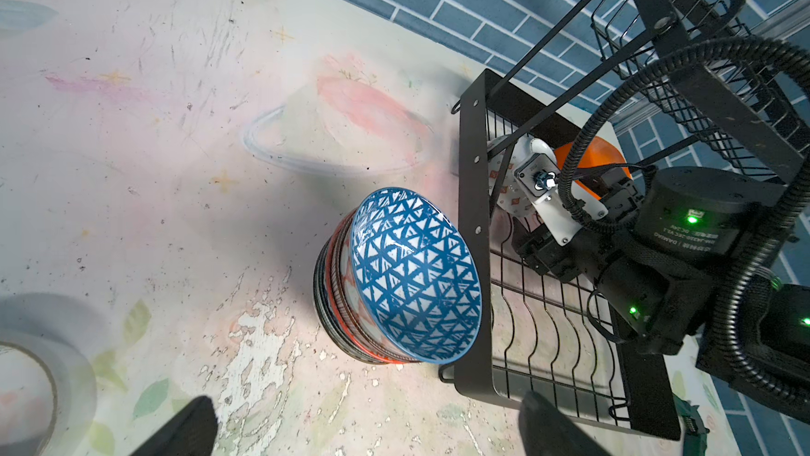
For the dish rack near (549, 355), what's the left/right correction for the gripper?
Answer: Right 10 in
Which way is the blue triangle-patterned bowl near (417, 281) from the fingertips, left or right, and how far?
Answer: Right 2 in
How far must the jaws travel forward to reach the level of the blue triangle-patterned bowl?
Answer: 6 in
